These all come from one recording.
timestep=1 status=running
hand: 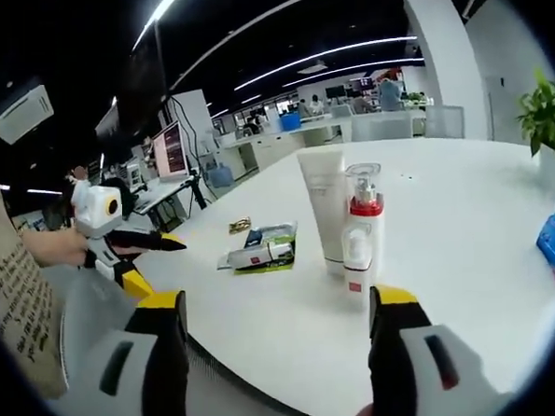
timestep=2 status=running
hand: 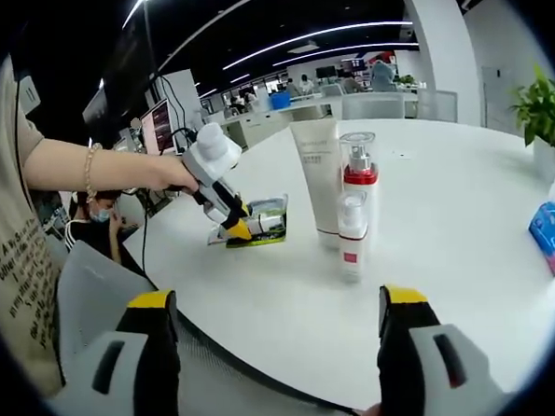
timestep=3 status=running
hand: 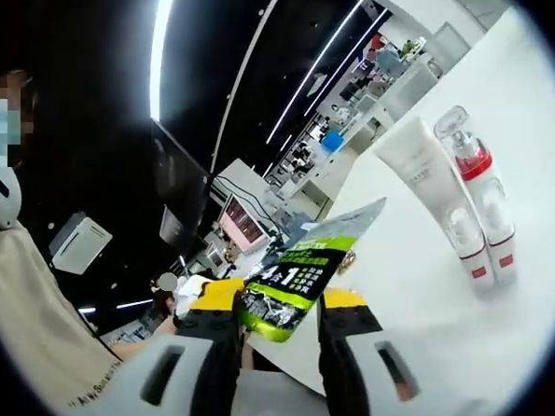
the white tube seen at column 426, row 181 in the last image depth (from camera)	14.2 cm
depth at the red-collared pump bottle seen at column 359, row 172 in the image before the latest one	19.4 cm
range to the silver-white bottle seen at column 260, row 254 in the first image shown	34.8 cm
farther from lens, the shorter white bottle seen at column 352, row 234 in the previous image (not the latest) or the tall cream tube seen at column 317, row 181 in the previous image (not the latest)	the tall cream tube
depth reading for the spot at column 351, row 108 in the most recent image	458.7 cm
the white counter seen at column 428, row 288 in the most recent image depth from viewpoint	18.4 cm
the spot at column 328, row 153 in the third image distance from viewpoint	288.4 cm
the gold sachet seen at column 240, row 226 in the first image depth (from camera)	52.5 cm
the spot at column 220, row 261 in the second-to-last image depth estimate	32.9 cm
